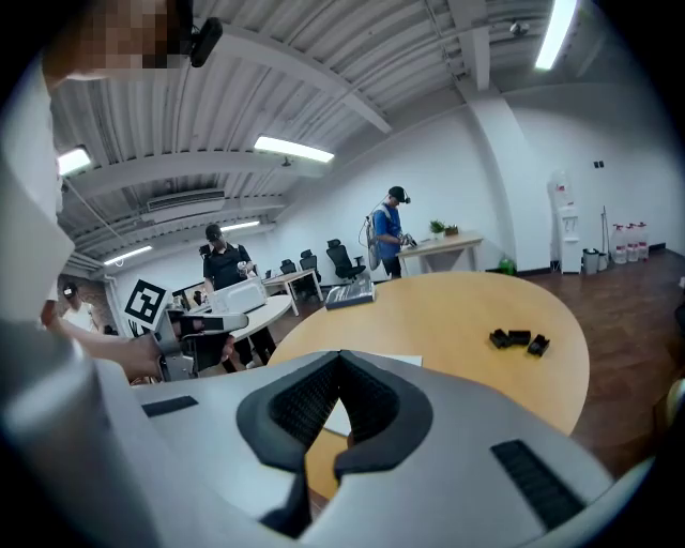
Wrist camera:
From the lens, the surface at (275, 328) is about 106.0 inches away.
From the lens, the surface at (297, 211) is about 171.6 inches away.
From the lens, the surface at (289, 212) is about 180.7 inches away.
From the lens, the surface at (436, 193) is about 86.9 inches away.
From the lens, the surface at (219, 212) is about 125.2 inches away.
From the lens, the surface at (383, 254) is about 80.4 inches away.
